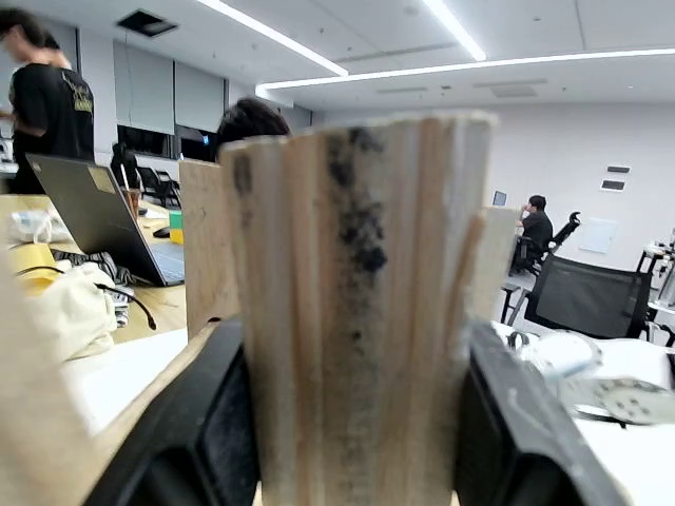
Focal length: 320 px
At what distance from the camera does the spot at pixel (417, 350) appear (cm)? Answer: 5.9cm
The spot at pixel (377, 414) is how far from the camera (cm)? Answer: 6.4cm
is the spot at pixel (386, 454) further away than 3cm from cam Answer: yes
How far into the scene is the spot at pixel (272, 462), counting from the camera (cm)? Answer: 7.0cm
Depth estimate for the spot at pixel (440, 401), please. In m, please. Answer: 0.063m
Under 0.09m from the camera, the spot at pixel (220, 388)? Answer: yes
